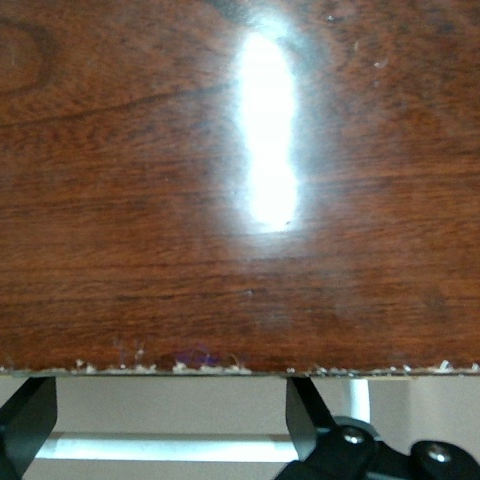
### What movement along the gripper's own three axes takes its tips to the handle at (175, 446)?
Right: 0.1 inches, then down: 0.6 inches, then back: 0.5 inches.

